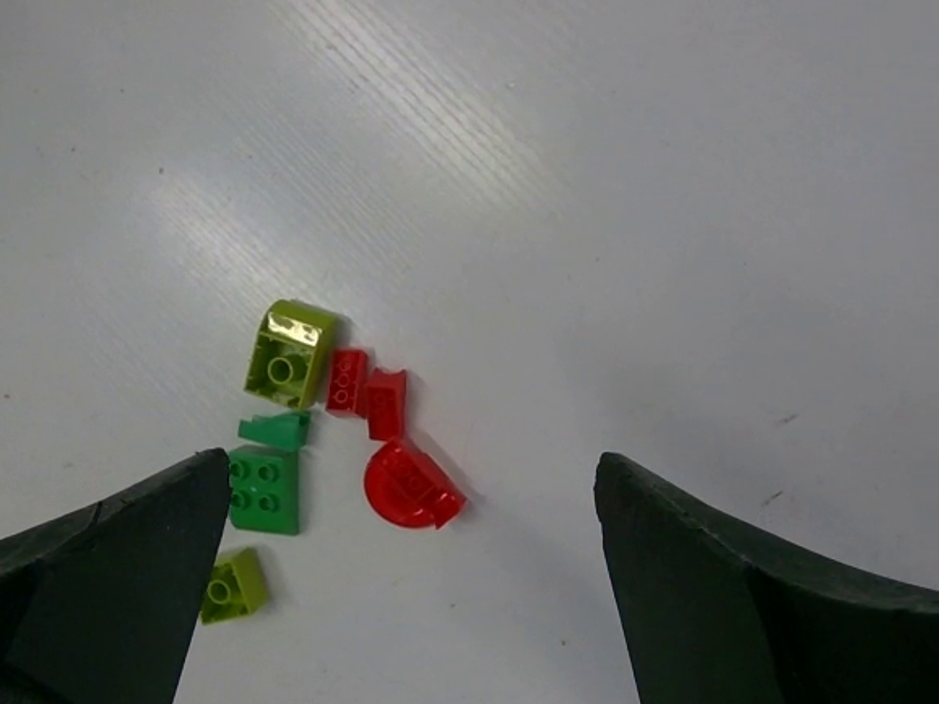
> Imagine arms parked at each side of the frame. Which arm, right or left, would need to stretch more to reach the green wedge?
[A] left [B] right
[B]
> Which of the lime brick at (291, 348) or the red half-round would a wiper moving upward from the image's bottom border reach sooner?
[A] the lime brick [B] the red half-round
[B]
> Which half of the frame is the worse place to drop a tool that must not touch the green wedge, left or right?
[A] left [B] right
[A]
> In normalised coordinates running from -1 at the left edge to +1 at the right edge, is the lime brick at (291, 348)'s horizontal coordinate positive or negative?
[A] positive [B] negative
[B]
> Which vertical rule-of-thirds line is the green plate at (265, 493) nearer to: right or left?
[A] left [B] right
[A]
